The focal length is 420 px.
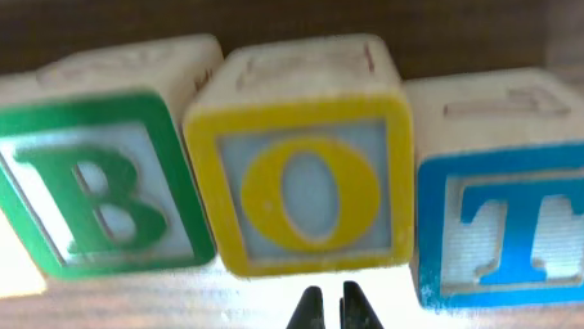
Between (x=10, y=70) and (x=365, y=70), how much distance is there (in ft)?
0.24

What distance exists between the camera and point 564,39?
0.243ft

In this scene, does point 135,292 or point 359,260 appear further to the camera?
point 135,292

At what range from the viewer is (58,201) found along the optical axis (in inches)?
2.51

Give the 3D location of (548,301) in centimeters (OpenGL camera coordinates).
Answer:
(4.2, -2.3, -6.5)

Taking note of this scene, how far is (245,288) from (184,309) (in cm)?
1.9

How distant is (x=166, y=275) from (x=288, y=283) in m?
0.03

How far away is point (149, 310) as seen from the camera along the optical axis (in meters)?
0.12

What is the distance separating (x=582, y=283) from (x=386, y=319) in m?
0.06

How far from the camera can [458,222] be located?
0.195ft

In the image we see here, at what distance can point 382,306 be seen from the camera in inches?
4.34

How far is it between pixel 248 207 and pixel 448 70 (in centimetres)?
4.7

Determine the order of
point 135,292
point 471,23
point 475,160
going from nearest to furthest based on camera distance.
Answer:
point 475,160 < point 471,23 < point 135,292

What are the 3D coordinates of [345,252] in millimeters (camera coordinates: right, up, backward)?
(8, -14, -64)

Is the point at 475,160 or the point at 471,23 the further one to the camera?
the point at 471,23

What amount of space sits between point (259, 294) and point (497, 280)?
6.6 cm

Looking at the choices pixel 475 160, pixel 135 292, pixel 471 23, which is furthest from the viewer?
pixel 135 292

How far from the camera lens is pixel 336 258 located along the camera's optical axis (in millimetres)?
64

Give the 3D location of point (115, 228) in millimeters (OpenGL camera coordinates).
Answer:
(-27, -10, -65)

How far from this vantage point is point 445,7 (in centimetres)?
7.3

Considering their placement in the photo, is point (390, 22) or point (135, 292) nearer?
point (390, 22)

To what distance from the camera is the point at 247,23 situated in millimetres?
78

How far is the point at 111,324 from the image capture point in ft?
0.40
